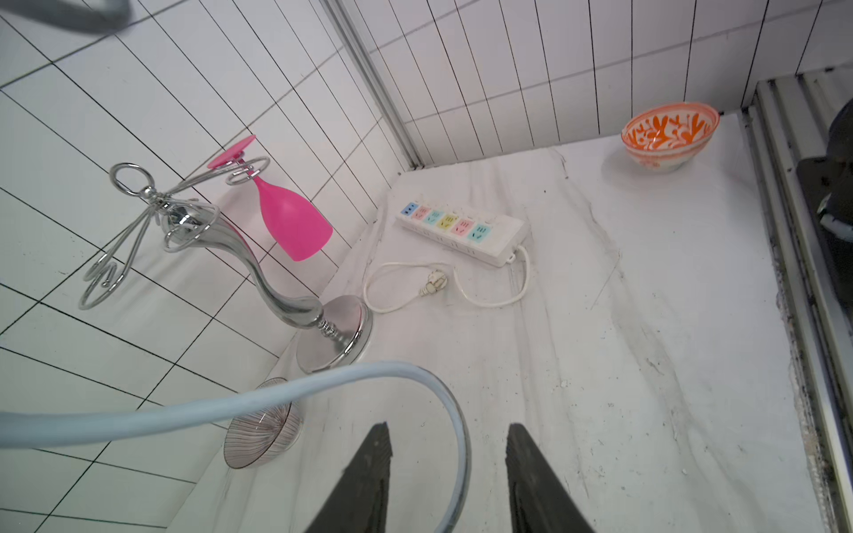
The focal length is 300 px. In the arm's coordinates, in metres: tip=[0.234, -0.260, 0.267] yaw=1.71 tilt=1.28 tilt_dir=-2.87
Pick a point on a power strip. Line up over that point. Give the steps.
Power strip: pixel (484, 234)
Where the gripper would land: below the picture
Offset right in the picture ≈ -0.019 m
Offset up in the picture ≈ 0.352 m
Picture right, in the arm's axes = (cos(yaw), sin(yaw)) = (cos(1.71), sin(1.71)) = (-0.139, 0.990)
Picture up, in the arm's axes = (-sin(yaw), cos(yaw)) = (-0.990, -0.139)
Move = offset right × picture right + offset up × picture up = -0.019 × (-0.139, 0.990) + 0.352 × (-0.990, -0.139) = (-0.346, -0.068) m
Target = tip + move = (0.234, -0.260) + (-0.346, -0.068) = (-0.112, -0.328) m
Length of the move = √((-0.346)² + (-0.068)²) = 0.353 m
Lined up already (within 0.02 m)? 0.353 ≥ 0.02, so no
